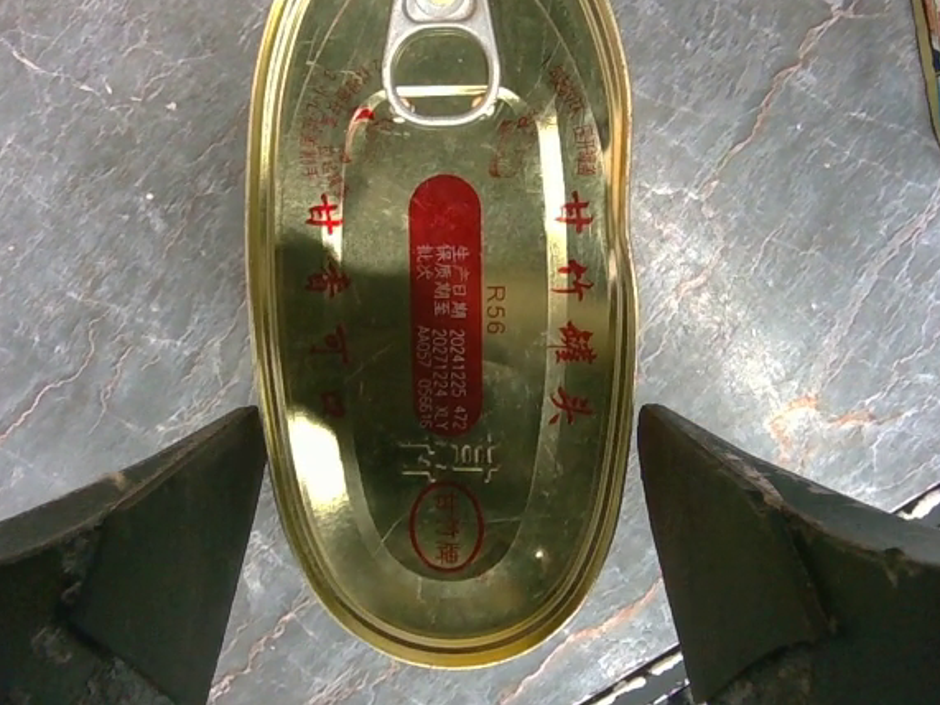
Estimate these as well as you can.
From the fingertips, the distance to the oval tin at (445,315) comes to 1.5 in.
